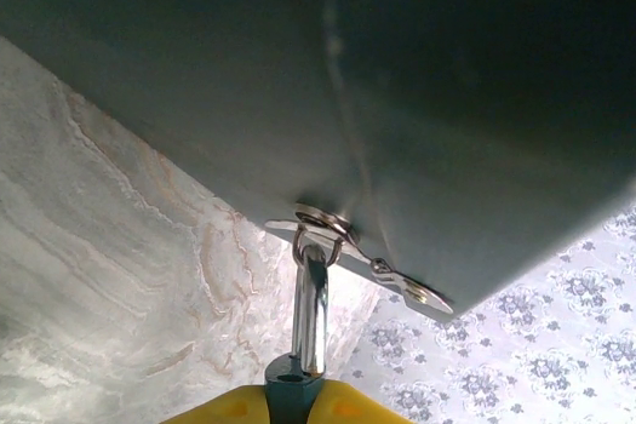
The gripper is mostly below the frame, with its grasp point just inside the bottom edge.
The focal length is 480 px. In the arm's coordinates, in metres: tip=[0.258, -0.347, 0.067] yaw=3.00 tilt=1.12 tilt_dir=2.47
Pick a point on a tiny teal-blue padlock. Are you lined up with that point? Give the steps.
Tiny teal-blue padlock: pixel (292, 371)
Where the gripper would land if lowered vertically: (88, 300)
Offset right in the picture ≈ 0.004 m
Offset up in the picture ≈ 0.013 m, after correcting for the viewing angle (in raw pixels, the point is below the landing spot)
Picture right, in the arm's axes = (cos(yaw), sin(yaw)) = (cos(3.00), sin(3.00)) = (-0.990, 0.141)
Picture up, in the arm's axes = (-sin(yaw), cos(yaw)) = (-0.141, -0.990)
Move = offset right * picture right + offset up * picture up = 0.004 * (-0.990, 0.141) + 0.013 * (-0.141, -0.990) = (-0.006, -0.012) m
New position = tip + move = (0.258, -0.347) + (-0.006, -0.012) = (0.252, -0.359) m
Distance to move = sqrt((-0.006)^2 + (-0.012)^2) = 0.013 m
Lined up (within 0.02 m)? 0.013 < 0.02, so yes
